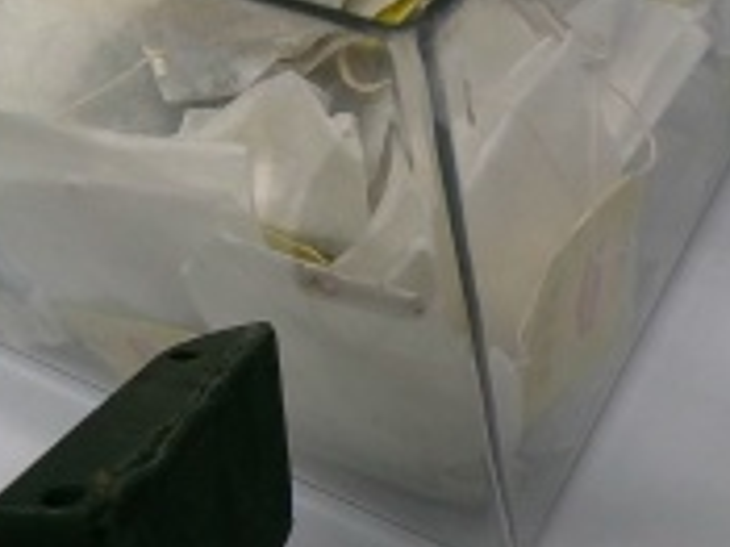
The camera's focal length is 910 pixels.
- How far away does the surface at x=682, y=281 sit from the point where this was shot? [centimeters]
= 16.9
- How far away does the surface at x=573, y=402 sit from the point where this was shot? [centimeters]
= 13.5
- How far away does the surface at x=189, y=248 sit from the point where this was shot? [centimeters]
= 12.3
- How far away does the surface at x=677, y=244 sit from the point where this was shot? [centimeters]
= 16.3
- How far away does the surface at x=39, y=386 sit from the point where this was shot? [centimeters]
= 18.1
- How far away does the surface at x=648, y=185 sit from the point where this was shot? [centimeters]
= 13.8
